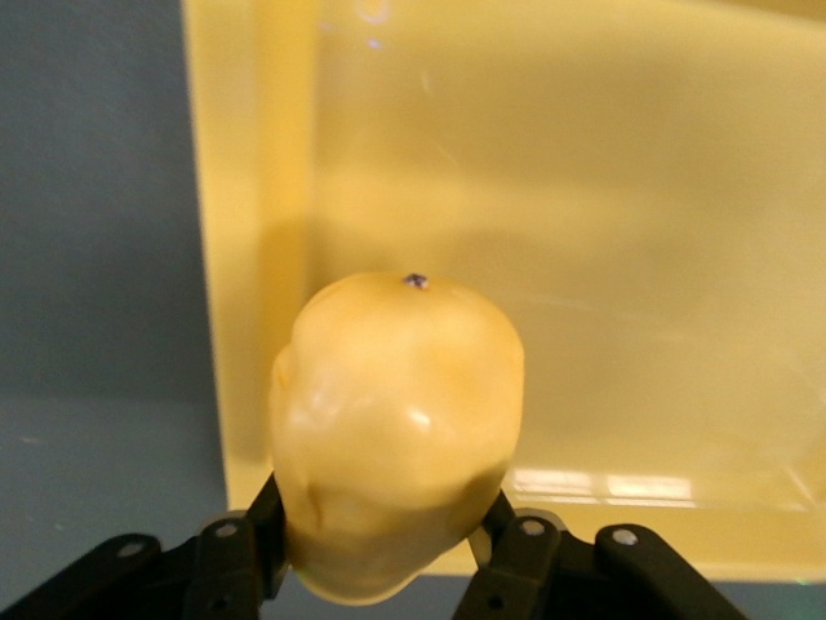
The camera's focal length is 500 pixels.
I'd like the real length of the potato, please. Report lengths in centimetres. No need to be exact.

8 cm

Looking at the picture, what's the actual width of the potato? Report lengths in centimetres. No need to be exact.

6 cm

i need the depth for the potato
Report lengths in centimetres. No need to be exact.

10 cm

